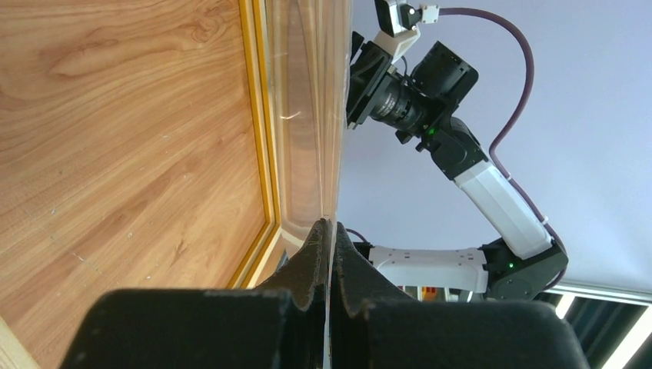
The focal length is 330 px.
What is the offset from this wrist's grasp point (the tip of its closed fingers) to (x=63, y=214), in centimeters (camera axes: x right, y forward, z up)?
(-13.8, 2.1, 0.4)

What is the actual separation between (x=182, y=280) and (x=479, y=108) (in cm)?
67.2

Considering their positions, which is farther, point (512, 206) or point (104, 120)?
point (512, 206)

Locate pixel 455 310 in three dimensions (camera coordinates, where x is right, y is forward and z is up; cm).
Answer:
(1.2, 3.3, -1.2)

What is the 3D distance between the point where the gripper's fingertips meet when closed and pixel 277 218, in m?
0.34

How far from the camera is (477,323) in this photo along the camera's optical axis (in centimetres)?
3.2

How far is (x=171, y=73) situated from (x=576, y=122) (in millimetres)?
781

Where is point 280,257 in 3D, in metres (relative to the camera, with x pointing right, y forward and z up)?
(-0.086, 0.553, -0.116)

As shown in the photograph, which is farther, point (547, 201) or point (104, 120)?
point (547, 201)

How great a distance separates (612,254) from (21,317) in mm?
1111

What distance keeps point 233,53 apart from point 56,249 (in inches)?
9.40

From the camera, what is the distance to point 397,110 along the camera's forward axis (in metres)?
0.42

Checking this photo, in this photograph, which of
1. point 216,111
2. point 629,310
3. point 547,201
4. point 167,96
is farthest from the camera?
point 629,310

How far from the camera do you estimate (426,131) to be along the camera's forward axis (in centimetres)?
44.8

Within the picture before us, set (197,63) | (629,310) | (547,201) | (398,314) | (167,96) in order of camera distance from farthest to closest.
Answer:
1. (629,310)
2. (547,201)
3. (197,63)
4. (167,96)
5. (398,314)

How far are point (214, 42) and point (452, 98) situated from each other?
11.45 inches

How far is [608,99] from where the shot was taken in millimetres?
661

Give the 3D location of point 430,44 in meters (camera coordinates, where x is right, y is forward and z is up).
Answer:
(0.198, 0.668, 0.290)

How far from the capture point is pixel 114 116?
197 mm

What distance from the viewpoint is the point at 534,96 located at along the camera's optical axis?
26.95 inches

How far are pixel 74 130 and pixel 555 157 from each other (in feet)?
2.81

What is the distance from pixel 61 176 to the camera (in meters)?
0.17

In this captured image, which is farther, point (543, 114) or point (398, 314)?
point (543, 114)

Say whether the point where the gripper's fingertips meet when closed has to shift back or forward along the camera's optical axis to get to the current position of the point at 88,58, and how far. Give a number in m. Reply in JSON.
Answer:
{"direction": "forward", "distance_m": 0.027}

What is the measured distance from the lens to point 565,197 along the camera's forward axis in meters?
0.79

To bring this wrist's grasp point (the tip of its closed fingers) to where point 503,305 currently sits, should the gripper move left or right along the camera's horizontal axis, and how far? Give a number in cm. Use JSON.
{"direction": "right", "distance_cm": 1.9}

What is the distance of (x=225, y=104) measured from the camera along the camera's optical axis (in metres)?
0.33
